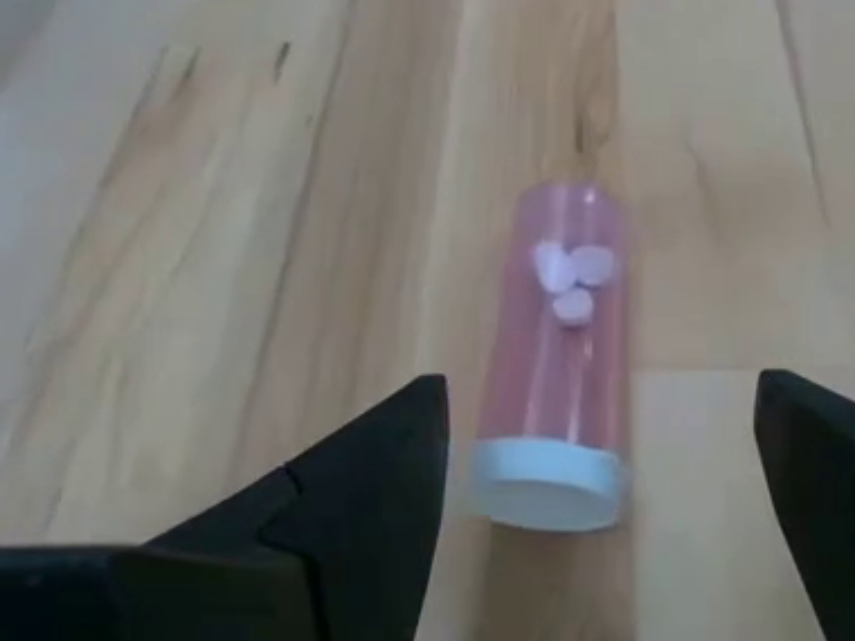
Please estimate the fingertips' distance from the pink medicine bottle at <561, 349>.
Estimated at 1.4 inches.
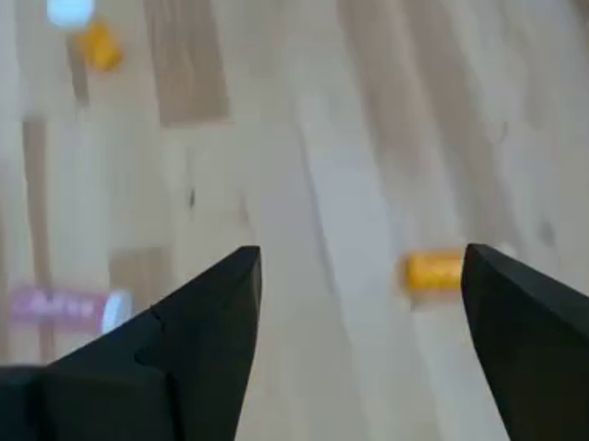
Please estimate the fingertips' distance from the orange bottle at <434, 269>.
Estimated at 8.2 inches.
